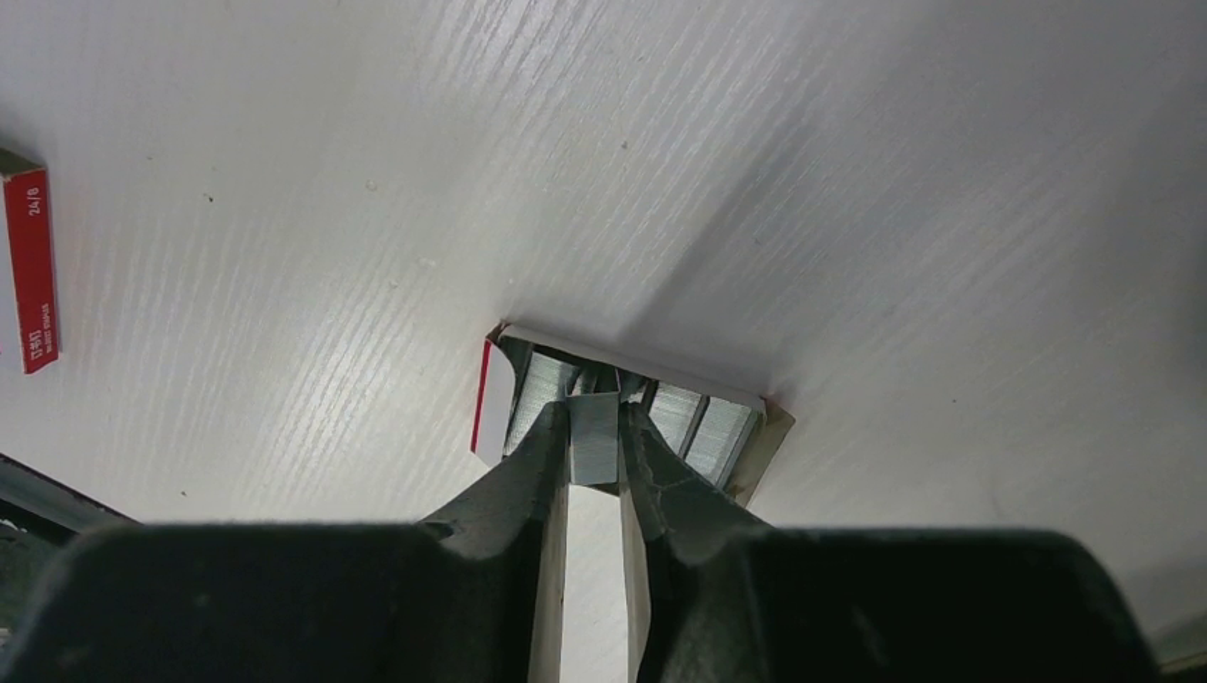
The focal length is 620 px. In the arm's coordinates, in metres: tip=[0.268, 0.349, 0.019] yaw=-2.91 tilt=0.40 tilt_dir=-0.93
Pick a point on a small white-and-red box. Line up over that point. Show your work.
Small white-and-red box: pixel (27, 235)
Spot straight below the gripper: (593, 412)
Error right in the image ≈ -0.151 m
Error up in the image ≈ 0.034 m
Image right, in the arm's axes = (cos(yaw), sin(yaw)) = (cos(-2.91), sin(-2.91)) = (-0.973, -0.230)
Image up, in the arm's axes = (-sin(yaw), cos(yaw)) = (0.230, -0.973)
Move = error right * image right + error up * image up = -0.151 * (-0.973, -0.230) + 0.034 * (0.230, -0.973) = (0.155, 0.002) m
New position = tip + move = (0.268, 0.349) + (0.155, 0.002) = (0.423, 0.351) m
Distance to move = sqrt(0.155^2 + 0.002^2) = 0.155 m
Already lined up (within 0.02 m)? 0.155 >= 0.02, so no
